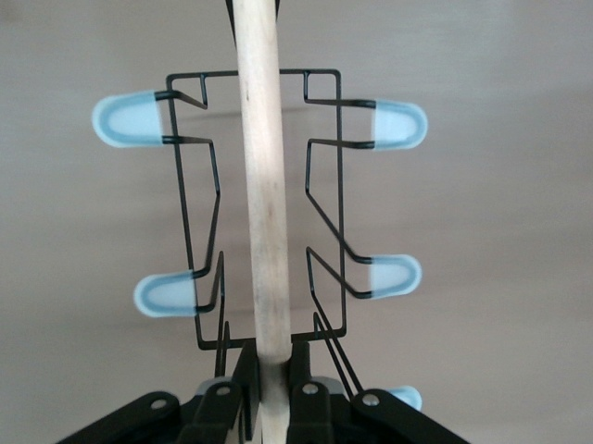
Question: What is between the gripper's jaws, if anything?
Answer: A light wooden stick

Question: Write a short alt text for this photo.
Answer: A black wire rack with pale blue tips lies on a plain surface behind a light wooden stick at a robot gripper.

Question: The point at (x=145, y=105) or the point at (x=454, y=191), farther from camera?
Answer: That's the point at (x=454, y=191).

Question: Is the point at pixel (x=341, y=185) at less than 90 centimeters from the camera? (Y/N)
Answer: Y

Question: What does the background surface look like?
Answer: A plain, smooth greyish-beige surface

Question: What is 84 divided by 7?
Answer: 12

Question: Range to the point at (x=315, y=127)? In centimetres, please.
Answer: 39.3 centimeters from the camera.

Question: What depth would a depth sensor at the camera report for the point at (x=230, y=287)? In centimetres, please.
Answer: Somewhere near 44.6 centimeters.

